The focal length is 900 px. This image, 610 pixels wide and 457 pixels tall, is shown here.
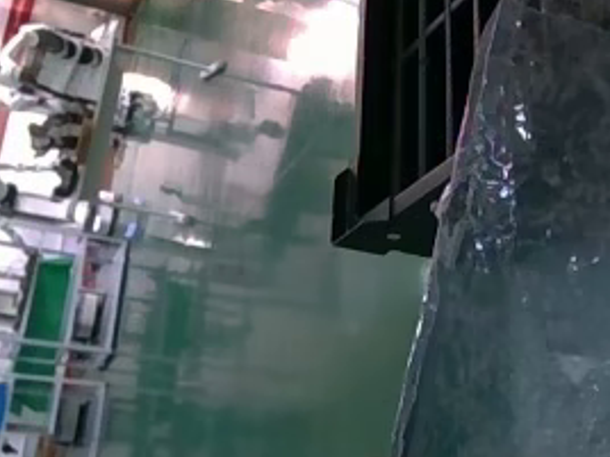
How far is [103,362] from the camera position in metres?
7.030

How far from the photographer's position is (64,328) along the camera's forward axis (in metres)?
6.652

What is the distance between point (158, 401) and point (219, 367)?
3.993 feet

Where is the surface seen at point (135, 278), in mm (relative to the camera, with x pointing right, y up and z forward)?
(-1279, -371, 6935)

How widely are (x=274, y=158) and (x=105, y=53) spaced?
4.296ft

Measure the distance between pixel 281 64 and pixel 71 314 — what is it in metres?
3.162

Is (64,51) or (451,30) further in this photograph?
(64,51)

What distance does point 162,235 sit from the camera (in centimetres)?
629.8

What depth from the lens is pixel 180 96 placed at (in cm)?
651.1

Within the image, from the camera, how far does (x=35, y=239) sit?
7.331 meters

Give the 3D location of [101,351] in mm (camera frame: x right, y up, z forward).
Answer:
(-1505, -904, 6830)

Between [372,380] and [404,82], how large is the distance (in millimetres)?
2132

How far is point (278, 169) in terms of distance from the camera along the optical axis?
410.9cm

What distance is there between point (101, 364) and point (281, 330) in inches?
147.48

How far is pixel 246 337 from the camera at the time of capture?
404.5 cm

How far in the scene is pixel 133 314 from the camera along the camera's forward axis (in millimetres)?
6775

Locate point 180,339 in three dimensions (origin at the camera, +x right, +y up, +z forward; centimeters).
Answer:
(-69.8, -62.7, 520.2)

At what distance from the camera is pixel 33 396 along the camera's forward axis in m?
6.782

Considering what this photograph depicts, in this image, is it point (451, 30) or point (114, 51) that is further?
point (114, 51)

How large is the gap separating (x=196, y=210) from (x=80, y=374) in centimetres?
220.5
